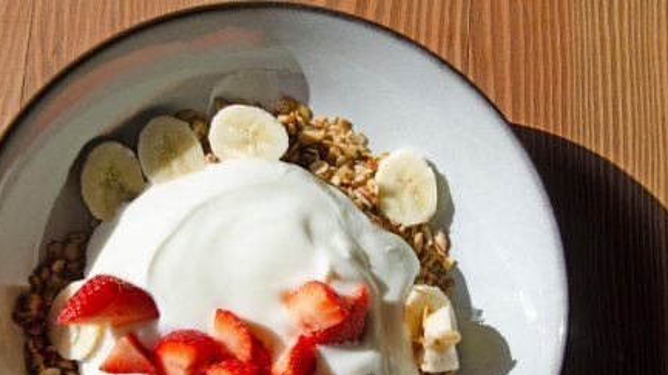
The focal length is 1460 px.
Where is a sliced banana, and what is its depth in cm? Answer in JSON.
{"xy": [432, 327], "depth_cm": 51.6}
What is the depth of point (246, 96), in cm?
54.1
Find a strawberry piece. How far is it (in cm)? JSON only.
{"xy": [108, 303], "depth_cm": 49.7}
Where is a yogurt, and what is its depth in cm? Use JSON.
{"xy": [250, 280], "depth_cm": 50.9}
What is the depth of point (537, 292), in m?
0.51
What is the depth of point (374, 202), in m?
0.54
